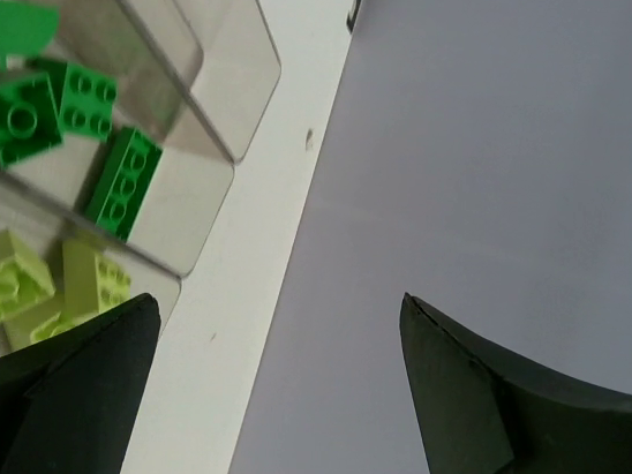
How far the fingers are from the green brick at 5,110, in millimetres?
approx. 133 millimetres
